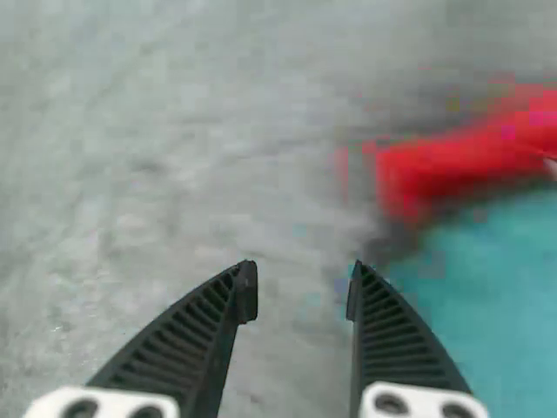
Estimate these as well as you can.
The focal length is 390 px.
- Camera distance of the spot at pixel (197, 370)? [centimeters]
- The camera is 8.6 centimeters from the spot at pixel (197, 370).
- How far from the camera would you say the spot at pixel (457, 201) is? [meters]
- I'd estimate 0.199 meters.
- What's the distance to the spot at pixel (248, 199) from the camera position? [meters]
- Its depth is about 0.207 meters.
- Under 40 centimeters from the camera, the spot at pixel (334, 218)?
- yes
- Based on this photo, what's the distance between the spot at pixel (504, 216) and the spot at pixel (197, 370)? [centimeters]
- I get 16.8 centimeters.
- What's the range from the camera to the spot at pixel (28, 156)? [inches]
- Depth: 7.9 inches.
